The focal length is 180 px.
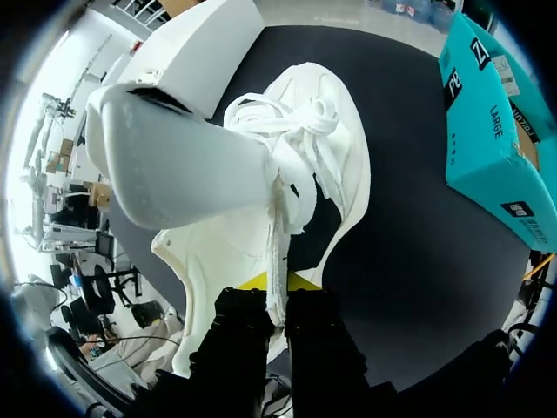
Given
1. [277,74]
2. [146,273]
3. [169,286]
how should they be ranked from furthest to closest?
[146,273], [169,286], [277,74]

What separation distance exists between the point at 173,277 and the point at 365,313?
355mm

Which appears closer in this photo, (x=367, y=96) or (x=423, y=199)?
(x=423, y=199)

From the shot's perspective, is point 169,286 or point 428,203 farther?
point 169,286

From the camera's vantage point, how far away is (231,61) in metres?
0.278

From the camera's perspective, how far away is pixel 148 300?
143.7 cm

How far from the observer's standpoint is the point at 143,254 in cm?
35.4

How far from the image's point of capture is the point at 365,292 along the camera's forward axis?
0.210 metres

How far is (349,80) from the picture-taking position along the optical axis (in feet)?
0.771

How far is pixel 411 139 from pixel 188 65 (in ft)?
1.164

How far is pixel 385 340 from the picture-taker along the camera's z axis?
0.620 feet

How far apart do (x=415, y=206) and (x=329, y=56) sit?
0.295m

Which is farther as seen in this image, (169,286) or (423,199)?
(169,286)

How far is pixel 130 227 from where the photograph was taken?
0.380 meters

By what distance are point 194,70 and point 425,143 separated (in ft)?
1.228

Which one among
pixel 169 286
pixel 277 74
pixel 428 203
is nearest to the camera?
pixel 428 203

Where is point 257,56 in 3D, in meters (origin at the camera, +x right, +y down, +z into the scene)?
(-0.048, -0.315, 0.293)

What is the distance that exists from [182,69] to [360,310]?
17.36 inches

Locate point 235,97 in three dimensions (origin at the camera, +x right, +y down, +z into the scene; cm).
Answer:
(-8.3, -20.1, 29.7)

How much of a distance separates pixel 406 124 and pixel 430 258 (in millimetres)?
196

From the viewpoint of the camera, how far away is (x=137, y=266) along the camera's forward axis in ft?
1.191

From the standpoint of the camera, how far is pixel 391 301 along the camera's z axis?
0.197 m

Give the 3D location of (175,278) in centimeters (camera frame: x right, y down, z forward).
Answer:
(-21.4, 14.9, 31.2)
